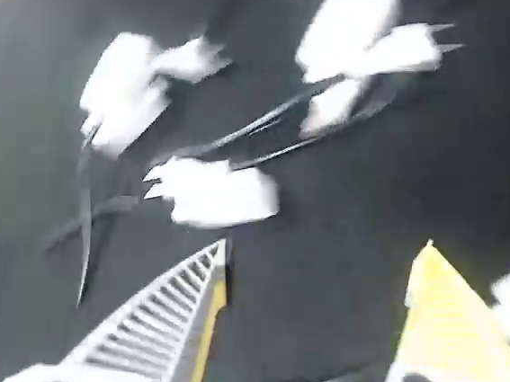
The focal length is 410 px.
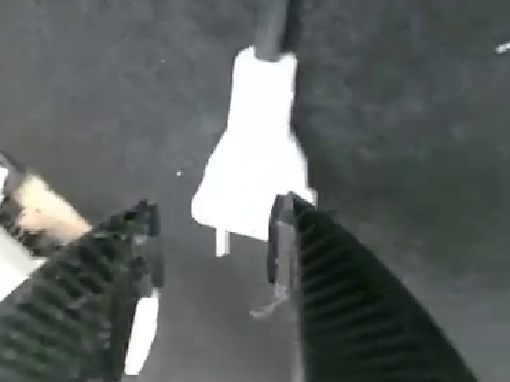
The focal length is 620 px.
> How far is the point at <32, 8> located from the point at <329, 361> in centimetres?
It's about 9.5cm.
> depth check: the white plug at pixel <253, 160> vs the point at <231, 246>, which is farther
The point at <231, 246> sits farther back.
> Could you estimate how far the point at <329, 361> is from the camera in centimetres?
9.0cm, roughly.
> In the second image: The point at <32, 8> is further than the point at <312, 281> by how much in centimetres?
2.3cm behind.
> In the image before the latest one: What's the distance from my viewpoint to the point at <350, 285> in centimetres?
That's 22.8cm.
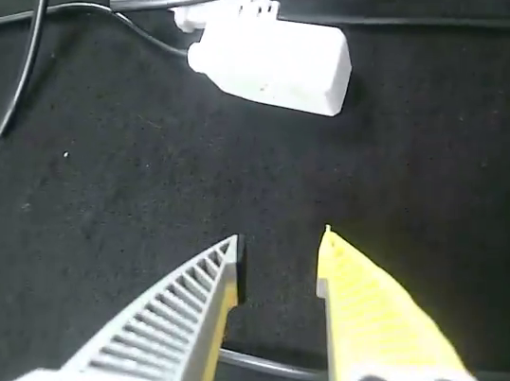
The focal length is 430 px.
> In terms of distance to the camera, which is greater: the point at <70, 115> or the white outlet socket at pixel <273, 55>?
The point at <70, 115>, I'd say.
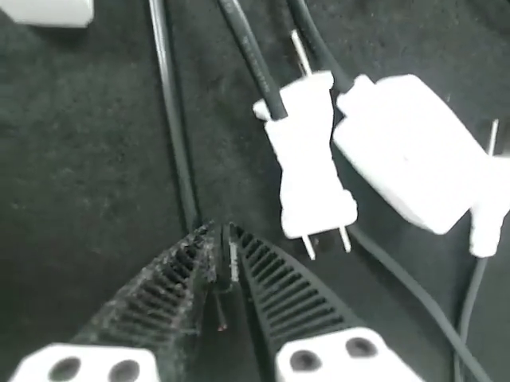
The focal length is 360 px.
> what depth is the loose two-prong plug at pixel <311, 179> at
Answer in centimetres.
Roughly 11.6cm.
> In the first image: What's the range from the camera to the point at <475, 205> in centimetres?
20.9cm from the camera.
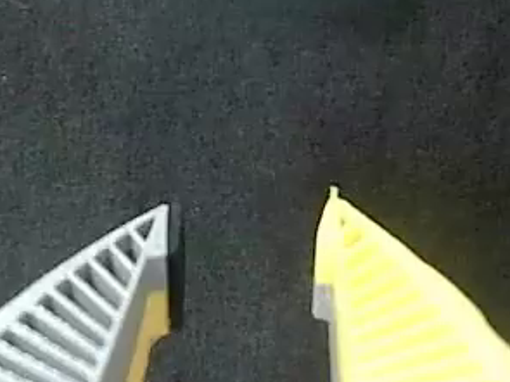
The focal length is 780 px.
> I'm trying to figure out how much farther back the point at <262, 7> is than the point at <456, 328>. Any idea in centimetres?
The point at <262, 7> sits 8.9cm further back.
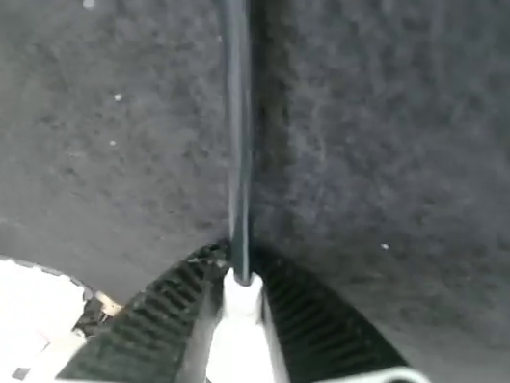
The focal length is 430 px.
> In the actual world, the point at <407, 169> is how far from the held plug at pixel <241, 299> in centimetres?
approx 5.8cm
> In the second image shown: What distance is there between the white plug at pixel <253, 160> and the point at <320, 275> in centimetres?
Roughly 3.0cm.
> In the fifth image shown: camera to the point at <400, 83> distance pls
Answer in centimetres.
It's 19.5cm away.
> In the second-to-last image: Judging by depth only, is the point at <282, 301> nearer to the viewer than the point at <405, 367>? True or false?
False
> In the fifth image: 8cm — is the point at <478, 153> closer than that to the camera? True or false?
False
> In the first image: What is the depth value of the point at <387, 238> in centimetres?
Close to 22.5cm.
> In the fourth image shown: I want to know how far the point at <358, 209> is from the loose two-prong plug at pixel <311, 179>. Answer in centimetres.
The distance is about 2.7cm.
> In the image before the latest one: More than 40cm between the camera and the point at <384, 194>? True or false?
False
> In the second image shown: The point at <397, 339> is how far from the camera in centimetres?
It's 9.5cm away.
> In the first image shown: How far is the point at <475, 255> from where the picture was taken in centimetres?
20.3cm from the camera.
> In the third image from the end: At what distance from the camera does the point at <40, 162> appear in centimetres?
Roughly 10.9cm from the viewpoint.
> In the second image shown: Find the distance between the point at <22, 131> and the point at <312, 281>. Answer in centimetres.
They're about 10.0cm apart.
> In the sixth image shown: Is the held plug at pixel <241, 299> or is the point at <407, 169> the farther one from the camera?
The held plug at pixel <241, 299> is further away.
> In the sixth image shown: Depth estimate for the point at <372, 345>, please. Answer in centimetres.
Roughly 8.8cm from the viewpoint.
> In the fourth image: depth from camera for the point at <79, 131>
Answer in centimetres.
11.0cm.
